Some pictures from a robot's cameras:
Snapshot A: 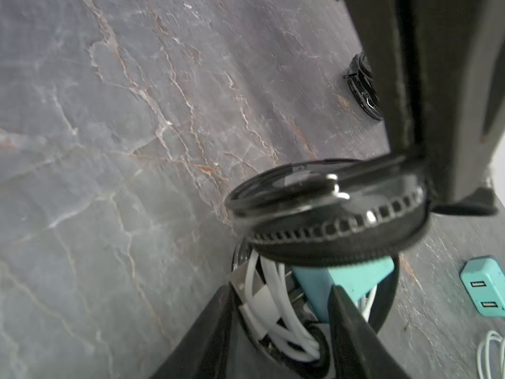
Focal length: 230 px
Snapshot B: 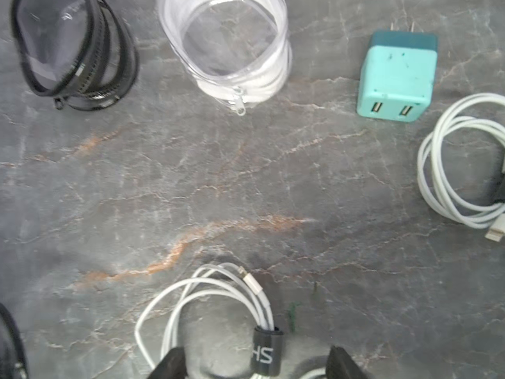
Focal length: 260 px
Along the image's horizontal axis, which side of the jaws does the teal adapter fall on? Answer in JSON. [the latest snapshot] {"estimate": "right"}
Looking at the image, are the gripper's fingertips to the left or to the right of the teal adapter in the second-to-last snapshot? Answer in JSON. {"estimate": "left"}
